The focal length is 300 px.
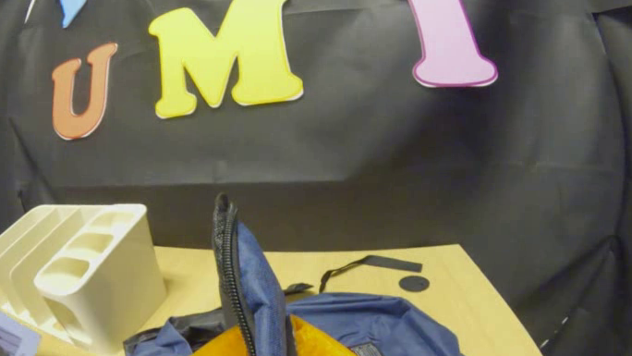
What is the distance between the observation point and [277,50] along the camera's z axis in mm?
557

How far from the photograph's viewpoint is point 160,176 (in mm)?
635

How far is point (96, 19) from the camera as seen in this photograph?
0.622m

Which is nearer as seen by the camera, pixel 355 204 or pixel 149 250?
pixel 149 250

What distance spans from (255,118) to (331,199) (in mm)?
233

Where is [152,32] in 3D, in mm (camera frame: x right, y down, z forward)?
(-379, -429, 599)

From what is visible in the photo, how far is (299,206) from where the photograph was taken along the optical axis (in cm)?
60.4

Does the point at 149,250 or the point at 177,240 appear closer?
the point at 149,250

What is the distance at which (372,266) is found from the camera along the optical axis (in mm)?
562

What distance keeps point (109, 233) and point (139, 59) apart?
52.1 centimetres

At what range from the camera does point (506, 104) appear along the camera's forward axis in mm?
487

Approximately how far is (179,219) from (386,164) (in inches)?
18.77

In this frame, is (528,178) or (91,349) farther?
(528,178)

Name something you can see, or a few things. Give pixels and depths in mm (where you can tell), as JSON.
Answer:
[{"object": "schoolbag", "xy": [384, 354], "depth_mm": 287}, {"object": "bookshelf", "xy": [79, 271]}]

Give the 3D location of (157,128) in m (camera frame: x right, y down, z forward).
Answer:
(-0.357, -0.141, 0.624)

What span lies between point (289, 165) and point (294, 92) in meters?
0.159

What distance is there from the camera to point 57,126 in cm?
67.3

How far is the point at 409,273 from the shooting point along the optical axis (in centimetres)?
52.7
